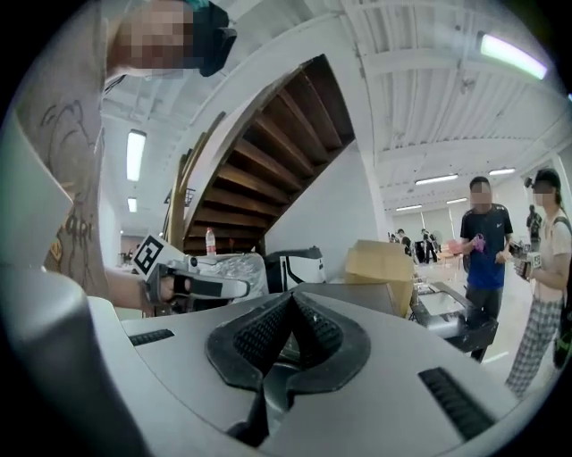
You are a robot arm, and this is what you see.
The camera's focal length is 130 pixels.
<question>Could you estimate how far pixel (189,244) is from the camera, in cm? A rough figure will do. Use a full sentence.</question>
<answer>Looking through the camera, pixel (189,244) is about 140 cm away.</answer>
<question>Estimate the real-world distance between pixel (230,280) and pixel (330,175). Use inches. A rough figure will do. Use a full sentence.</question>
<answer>The straight-line distance between pixel (230,280) and pixel (330,175) is 74 in.</answer>
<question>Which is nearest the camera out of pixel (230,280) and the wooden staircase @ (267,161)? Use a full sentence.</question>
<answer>Measured from the camera, the closer of pixel (230,280) and the wooden staircase @ (267,161) is pixel (230,280).</answer>
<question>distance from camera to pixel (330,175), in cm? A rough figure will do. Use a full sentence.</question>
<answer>Pixel (330,175) appears at a camera distance of 175 cm.</answer>
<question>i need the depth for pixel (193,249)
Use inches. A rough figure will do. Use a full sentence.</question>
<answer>In this image, the depth of pixel (193,249) is roughly 57 in.</answer>
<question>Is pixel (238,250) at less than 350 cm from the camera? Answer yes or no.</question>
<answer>Yes.</answer>
